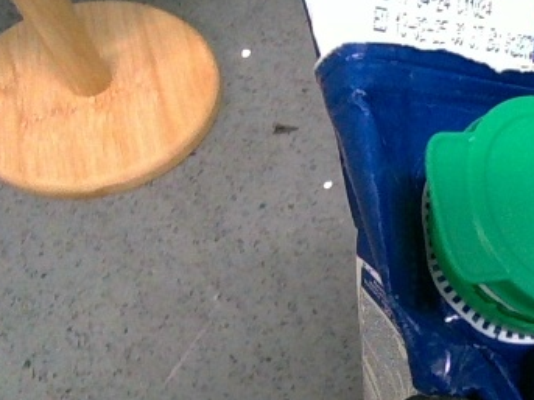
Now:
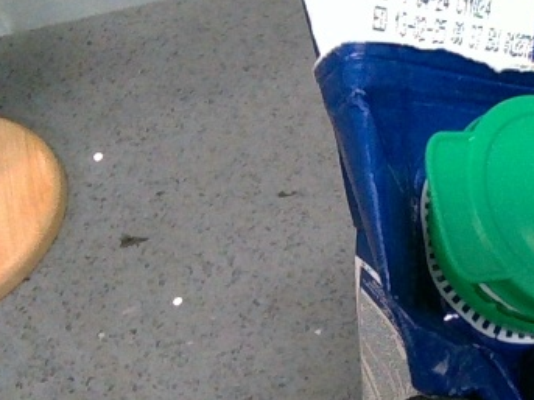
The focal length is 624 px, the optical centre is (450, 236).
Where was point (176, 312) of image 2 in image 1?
[327, 193]
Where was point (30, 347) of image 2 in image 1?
[202, 211]
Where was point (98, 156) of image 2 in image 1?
[246, 52]
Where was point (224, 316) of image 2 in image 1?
hidden
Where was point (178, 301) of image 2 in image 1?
[328, 184]
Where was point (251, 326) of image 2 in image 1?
hidden
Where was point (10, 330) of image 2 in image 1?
[183, 195]
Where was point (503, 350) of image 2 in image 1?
on the gripper
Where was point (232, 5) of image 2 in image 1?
out of view
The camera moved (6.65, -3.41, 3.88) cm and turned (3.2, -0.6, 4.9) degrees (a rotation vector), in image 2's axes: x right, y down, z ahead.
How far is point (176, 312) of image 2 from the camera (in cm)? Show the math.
In image 1: (327, 193)
Lens distortion: small
Without the rotation = (327, 193) rotated by (-3.2, 0.6, -4.9) degrees = (332, 238)
Disparity in x = 332 - 176 = 156 px
Pixels from centre = 332 - 450 = -118 px
Depth = (focal length * move right - pixels from centre * move ahead) / disparity = (624 * 6.65 - (-118) * 3.88) / 156 = (4149.6 - (-457.84)) / 156 = 4607.44 / 156 = 29.5 cm
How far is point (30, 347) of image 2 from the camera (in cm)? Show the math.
In image 1: (202, 211)
Lens distortion: too large to triangulate
Estimated depth: about 27.6 cm
